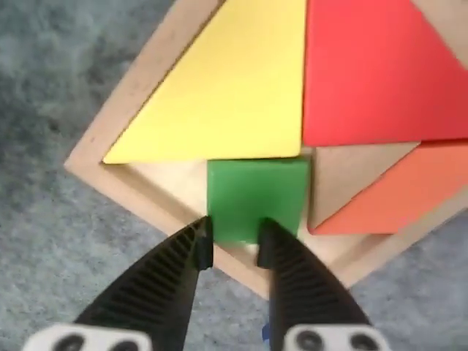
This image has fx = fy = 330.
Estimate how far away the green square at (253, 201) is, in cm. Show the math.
True span ~ 3.6 cm
Edge pixels: (207, 203), (305, 199)
Span in the image = sqrt((305 - 207)**2 + (203 - 199)**2) = 98 px
Depth = focal length * true span / span in the image = 330 * 3.6 / 98 = 12.1 cm
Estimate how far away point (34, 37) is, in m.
0.106
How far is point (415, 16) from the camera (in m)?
0.093
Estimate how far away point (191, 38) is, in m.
0.100
